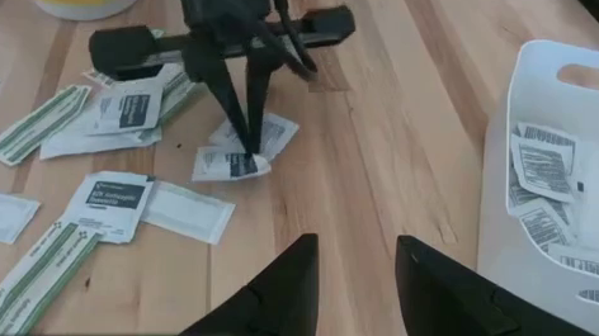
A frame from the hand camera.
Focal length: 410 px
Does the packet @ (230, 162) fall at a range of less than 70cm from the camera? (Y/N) Y
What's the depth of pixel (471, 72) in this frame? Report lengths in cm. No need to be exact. 40
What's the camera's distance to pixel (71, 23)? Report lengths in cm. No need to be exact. 42
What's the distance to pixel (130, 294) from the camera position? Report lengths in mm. 259
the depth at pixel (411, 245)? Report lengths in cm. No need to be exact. 10
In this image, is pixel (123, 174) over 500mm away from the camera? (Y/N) N
